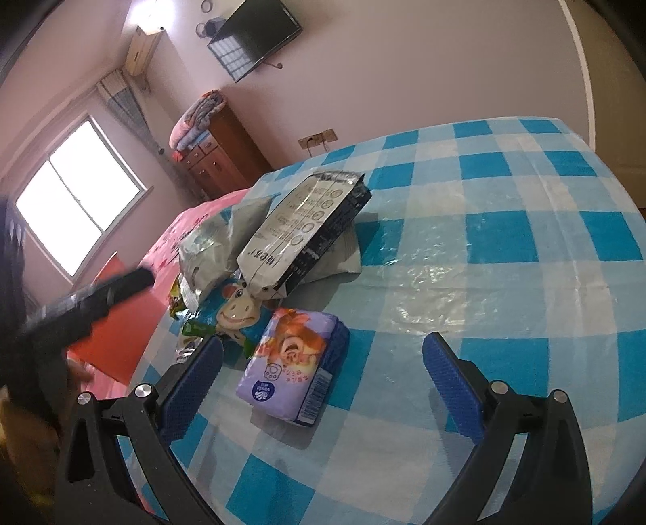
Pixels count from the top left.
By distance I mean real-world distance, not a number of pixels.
Q1. Now find how far pixel (244, 166) is from pixel (432, 321).
A1. 2119 mm

Q2. Pixel (410, 243) is it farther from camera than pixel (271, 460)? Yes or no?
A2. yes

Q3. How much distance separates the camera from pixel (264, 456)?
A3. 129 mm

Q4. What's the as-the-crow-flies distance from pixel (512, 201) to pixel (271, 460)?
A4. 276 mm

Q5. Find the depth of pixel (512, 201).
A5. 167 mm

Q6. Let me know the depth of pixel (432, 321).
A6. 144 mm

